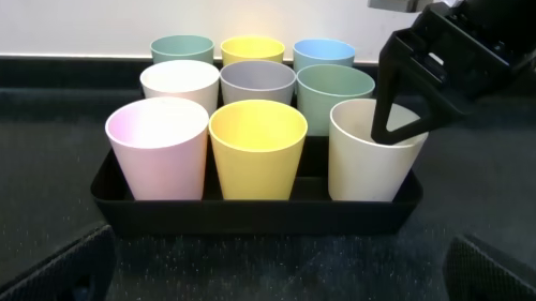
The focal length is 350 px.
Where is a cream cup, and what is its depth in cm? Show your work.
Pixel: (371, 165)
Opposite edges: (329, 149), (420, 149)
Span in the image = 420 - 329 = 91 px
Actual span ~ 6.6 cm
Distance from the camera = focal length * actual span / span in the image = 350 * 6.6 / 91 = 25.4 cm
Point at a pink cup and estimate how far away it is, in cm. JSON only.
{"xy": [157, 148], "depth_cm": 22.9}
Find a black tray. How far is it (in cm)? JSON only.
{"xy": [249, 212], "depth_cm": 26.1}
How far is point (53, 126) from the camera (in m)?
0.406
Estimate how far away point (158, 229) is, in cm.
27.0
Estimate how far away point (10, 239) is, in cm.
27.0
